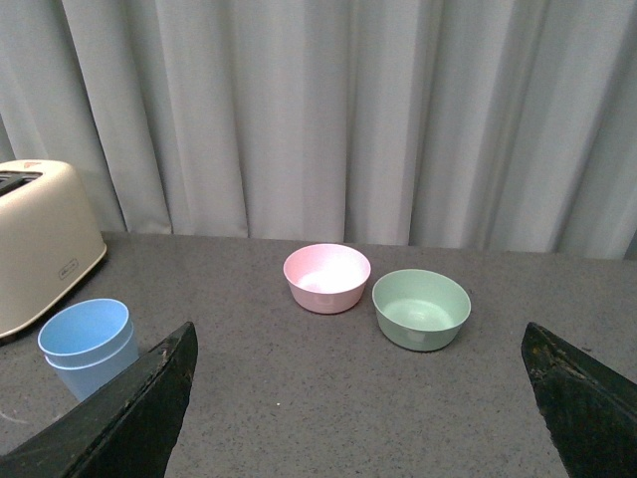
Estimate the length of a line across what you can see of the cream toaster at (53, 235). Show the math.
True size ≈ 20.8 cm
Edges: (53, 160), (53, 304)
Size in the image = 304 − 160 = 144 px
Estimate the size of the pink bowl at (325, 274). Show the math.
True size ≈ 11.3 cm
Edges: (287, 278), (366, 278)
Size in the image = 366 − 287 = 79 px
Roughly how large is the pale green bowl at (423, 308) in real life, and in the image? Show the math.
True size ≈ 11.6 cm
Edges: (376, 310), (470, 310)
Size in the image = 470 − 376 = 94 px
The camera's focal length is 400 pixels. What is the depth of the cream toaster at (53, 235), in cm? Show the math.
Distance from the camera = focal length × true size / size in the image = 400 × 20.8 / 144 = 57.8 cm
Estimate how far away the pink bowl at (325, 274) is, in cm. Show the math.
Distance from the camera = focal length × true size / size in the image = 400 × 11.3 / 79 = 57.2 cm
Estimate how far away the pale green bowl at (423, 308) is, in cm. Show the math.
Distance from the camera = focal length × true size / size in the image = 400 × 11.6 / 94 = 49.4 cm
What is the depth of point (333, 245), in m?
0.607
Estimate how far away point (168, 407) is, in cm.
8.3
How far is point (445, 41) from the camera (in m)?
0.559
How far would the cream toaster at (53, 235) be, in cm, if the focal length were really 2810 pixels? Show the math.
Distance from the camera = focal length × true size / size in the image = 2810 × 20.8 / 144 = 405.9 cm
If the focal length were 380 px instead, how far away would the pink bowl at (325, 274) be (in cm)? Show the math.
Distance from the camera = focal length × true size / size in the image = 380 × 11.3 / 79 = 54.4 cm
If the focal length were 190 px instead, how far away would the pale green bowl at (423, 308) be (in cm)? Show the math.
Distance from the camera = focal length × true size / size in the image = 190 × 11.6 / 94 = 23.4 cm
